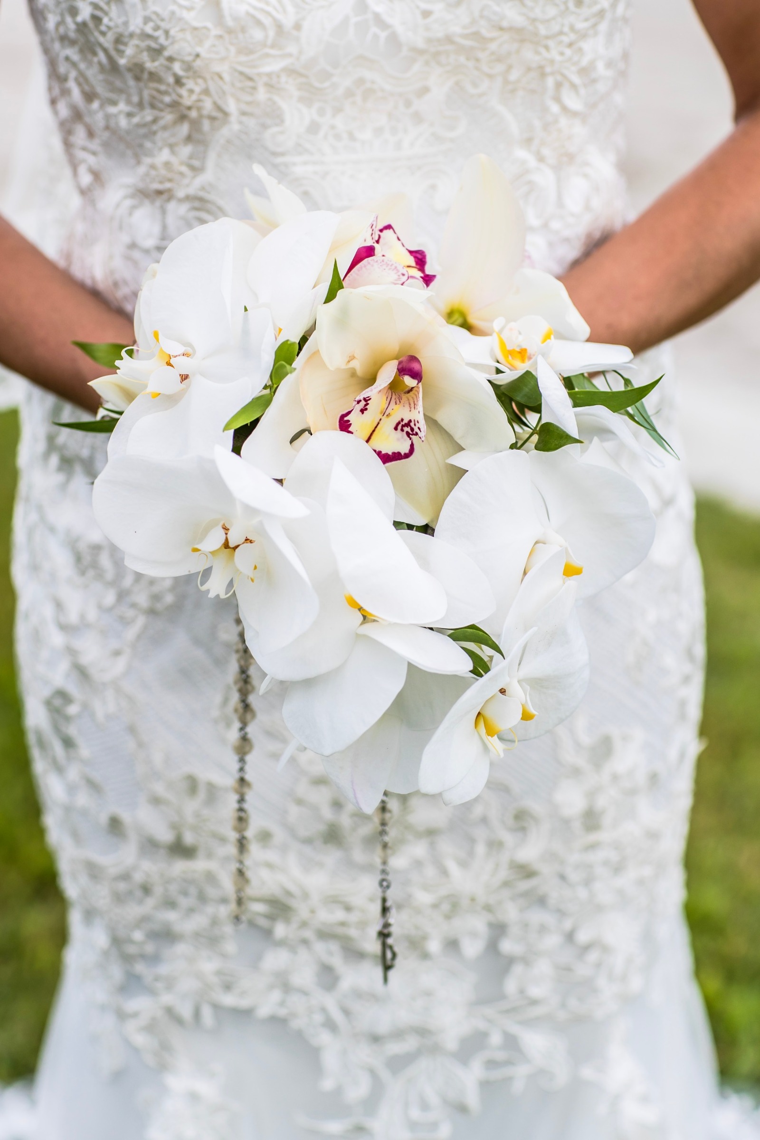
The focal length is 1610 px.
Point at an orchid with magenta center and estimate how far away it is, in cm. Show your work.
Position in the image: (384, 397)
Edges: (298, 365), (509, 442)
Apparent span = √((509 − 298)² + (442 − 365)²) = 225 px
Actual span ≈ 9.4 cm
Distance from the camera = focal length × actual span / apparent span = 1610 × 9.4 / 225 = 67.3 cm
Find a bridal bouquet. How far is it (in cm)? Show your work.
Position in the image: (380, 476)
Edges: (256, 170), (512, 745)
Apparent span = √((512 − 256)² + (745 − 170)²) = 629 px
Actual span ≈ 26.1 cm
Distance from the camera = focal length × actual span / apparent span = 1610 × 26.1 / 629 = 66.8 cm
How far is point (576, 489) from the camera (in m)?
0.69
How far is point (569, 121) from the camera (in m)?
1.00
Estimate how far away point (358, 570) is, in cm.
62.2
